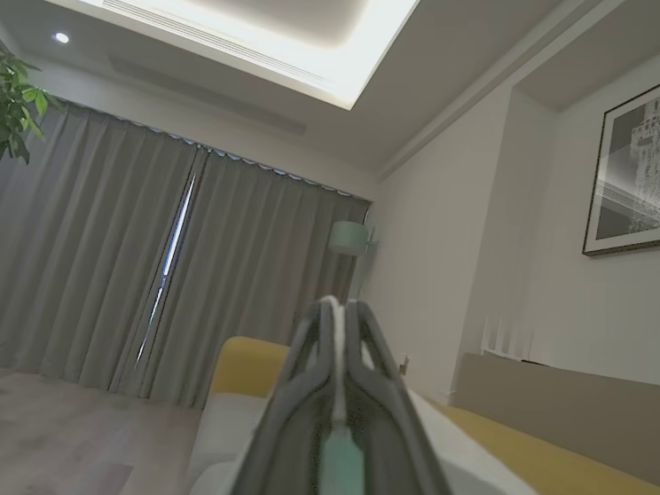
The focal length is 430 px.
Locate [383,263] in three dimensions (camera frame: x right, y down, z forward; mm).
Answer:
(383, 119, 3083)

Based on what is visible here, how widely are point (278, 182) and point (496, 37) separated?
2032mm

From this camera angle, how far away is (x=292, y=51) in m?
2.775

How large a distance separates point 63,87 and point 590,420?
388.4 centimetres

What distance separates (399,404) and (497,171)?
6.844 feet

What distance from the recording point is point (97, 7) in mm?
2632

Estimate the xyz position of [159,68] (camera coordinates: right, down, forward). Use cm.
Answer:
(-121.9, -127.6, 319.3)

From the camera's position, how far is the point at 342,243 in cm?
319.3

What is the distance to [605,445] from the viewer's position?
3.445ft

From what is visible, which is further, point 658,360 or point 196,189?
point 196,189

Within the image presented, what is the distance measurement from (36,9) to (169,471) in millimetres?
2938

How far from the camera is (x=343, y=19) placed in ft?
7.914

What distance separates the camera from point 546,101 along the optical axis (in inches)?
83.04

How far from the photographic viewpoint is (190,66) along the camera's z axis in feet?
10.082

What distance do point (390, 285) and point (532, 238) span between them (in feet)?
3.427

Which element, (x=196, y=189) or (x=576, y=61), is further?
(x=196, y=189)

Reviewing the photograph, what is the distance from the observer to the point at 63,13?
280.9cm

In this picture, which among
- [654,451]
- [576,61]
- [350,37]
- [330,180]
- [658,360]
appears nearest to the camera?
[654,451]

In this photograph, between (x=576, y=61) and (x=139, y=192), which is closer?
(x=576, y=61)

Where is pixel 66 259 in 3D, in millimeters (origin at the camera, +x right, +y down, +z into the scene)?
(-1939, 89, 3198)

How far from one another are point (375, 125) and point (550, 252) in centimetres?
172.5

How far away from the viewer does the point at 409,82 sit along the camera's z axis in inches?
104.30

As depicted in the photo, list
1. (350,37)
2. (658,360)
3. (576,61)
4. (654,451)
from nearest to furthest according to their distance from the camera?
(654,451) → (658,360) → (576,61) → (350,37)
